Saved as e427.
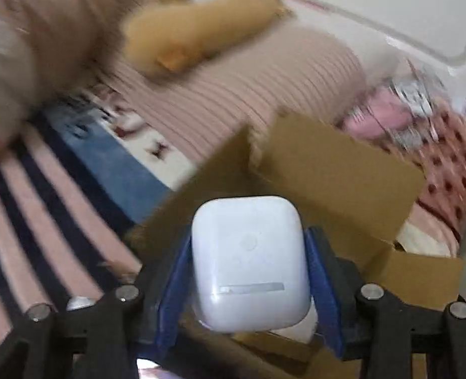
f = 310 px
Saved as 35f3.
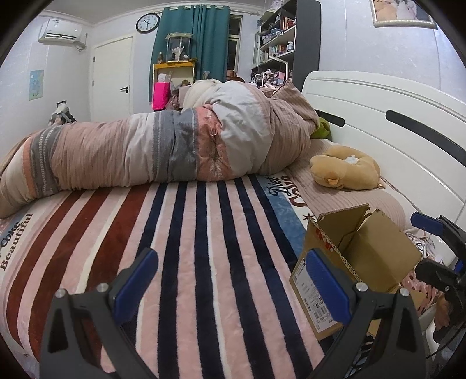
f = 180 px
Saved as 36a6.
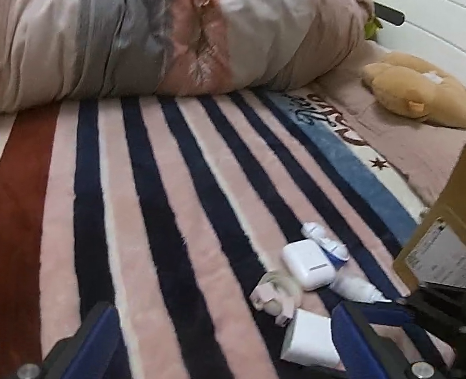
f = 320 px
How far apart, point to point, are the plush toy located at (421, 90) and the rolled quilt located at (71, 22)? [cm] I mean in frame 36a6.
The plush toy located at (421, 90) and the rolled quilt located at (71, 22) sit about 59.6 centimeters from each other.
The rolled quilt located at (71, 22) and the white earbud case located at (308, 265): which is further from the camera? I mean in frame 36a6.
Of the rolled quilt located at (71, 22) and the white earbud case located at (308, 265), the camera is farther from the rolled quilt.
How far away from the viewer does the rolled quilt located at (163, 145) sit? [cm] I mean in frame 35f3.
The camera sees the rolled quilt located at (163, 145) at a depth of 52.5 centimeters.
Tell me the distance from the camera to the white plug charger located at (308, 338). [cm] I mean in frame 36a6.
The white plug charger located at (308, 338) sits 22.0 centimeters from the camera.
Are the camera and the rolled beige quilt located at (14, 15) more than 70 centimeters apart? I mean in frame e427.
no
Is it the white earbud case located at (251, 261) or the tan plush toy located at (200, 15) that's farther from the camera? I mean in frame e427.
As for the white earbud case located at (251, 261) and the tan plush toy located at (200, 15), the farther away is the tan plush toy.
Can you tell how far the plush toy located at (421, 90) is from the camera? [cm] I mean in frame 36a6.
The z-distance from the camera to the plush toy located at (421, 90) is 50.9 centimeters.
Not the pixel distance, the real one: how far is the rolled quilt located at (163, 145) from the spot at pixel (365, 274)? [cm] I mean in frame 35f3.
Straight-line distance, the rolled quilt located at (163, 145) to the spot at pixel (365, 274): 64.1 centimeters.
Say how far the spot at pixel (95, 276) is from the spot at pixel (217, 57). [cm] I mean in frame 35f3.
Straight-line distance, the spot at pixel (95, 276) to the spot at pixel (217, 57): 298.3 centimeters.
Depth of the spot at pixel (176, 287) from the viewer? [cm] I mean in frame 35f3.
The spot at pixel (176, 287) appears at a camera distance of 29.9 centimeters.
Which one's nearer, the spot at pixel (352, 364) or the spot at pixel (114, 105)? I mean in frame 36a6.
Of the two, the spot at pixel (352, 364) and the spot at pixel (114, 105), the one nearest the camera is the spot at pixel (352, 364).
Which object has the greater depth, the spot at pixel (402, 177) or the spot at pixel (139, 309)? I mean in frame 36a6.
Of the spot at pixel (402, 177) and the spot at pixel (139, 309), the more distant from the viewpoint is the spot at pixel (402, 177).
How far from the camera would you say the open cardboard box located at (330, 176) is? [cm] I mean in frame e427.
From the lens, the open cardboard box located at (330, 176) is about 25.5 centimeters away.
